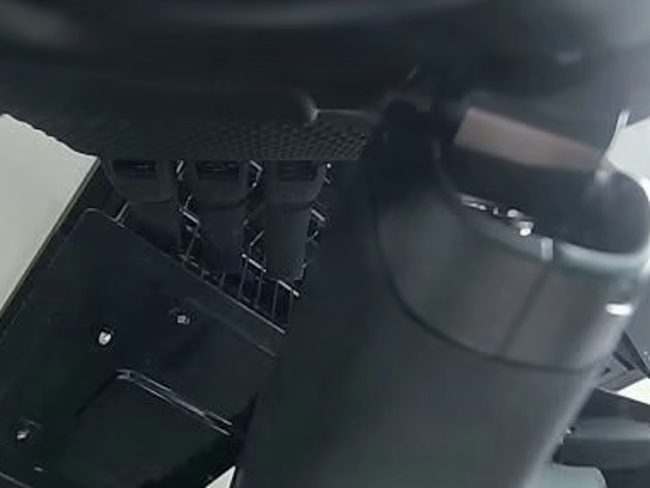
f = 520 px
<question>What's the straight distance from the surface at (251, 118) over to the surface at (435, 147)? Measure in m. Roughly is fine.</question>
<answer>0.02</answer>
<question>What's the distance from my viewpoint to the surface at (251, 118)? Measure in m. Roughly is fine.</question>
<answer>0.06</answer>
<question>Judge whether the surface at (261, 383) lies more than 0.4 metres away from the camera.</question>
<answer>No</answer>
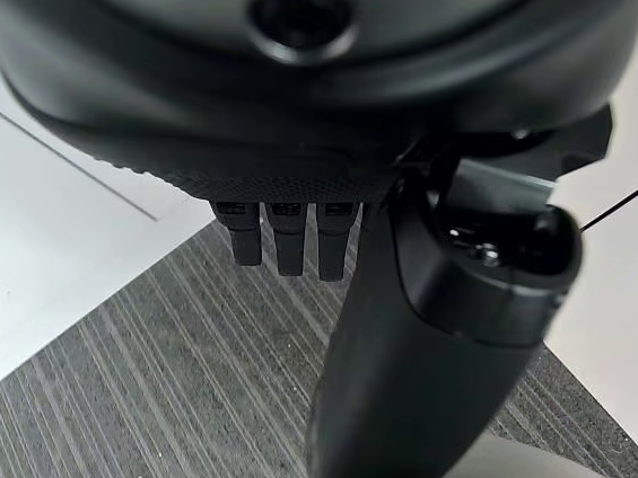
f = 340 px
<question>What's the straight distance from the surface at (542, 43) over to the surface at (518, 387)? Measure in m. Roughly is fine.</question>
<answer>0.57</answer>
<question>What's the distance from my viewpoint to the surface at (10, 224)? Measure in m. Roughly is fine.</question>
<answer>0.40</answer>
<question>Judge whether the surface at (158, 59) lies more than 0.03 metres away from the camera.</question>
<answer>Yes</answer>
